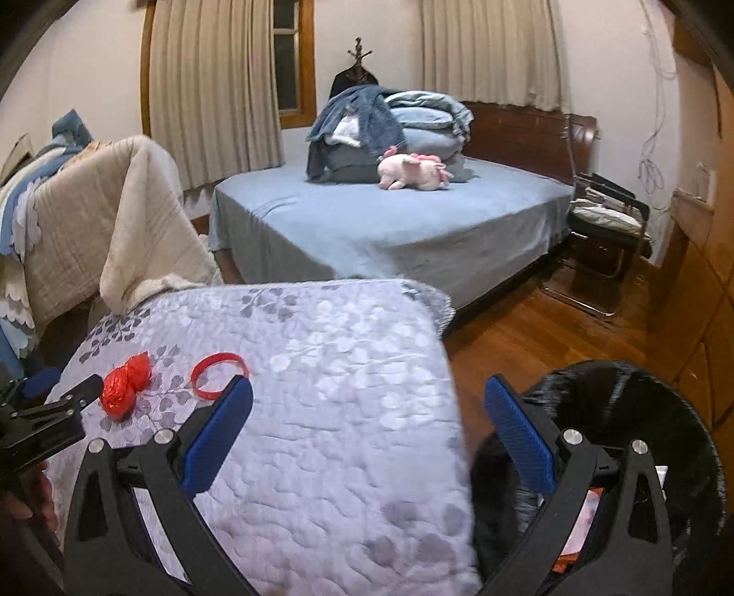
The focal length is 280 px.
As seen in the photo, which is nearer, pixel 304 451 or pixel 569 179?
pixel 304 451

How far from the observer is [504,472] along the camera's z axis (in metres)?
0.15

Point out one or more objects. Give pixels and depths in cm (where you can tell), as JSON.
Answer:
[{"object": "black-lined bin", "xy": [642, 413]}, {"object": "wooden floor", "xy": [528, 330], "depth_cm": 103.9}]

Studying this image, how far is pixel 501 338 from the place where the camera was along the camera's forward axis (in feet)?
3.32

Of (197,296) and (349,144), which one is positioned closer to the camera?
(197,296)

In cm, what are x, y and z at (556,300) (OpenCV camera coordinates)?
(94.5, 0.3, 119.9)

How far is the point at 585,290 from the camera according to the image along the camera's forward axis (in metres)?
1.26

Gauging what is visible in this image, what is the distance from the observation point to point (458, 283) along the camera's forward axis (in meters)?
0.88

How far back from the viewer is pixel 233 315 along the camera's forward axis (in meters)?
0.35

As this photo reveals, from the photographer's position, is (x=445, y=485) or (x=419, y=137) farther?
(x=419, y=137)

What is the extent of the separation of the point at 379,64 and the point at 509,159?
5.621 feet

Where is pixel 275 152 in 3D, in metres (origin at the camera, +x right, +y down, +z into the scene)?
(-0.845, -1.334, 2.185)

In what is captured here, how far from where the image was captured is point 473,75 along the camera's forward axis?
1.75 metres

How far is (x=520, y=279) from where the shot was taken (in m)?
1.36

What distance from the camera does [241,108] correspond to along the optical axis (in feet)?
5.85

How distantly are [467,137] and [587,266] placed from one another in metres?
1.15

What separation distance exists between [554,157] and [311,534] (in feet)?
7.86

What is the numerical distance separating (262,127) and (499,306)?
7.619ft
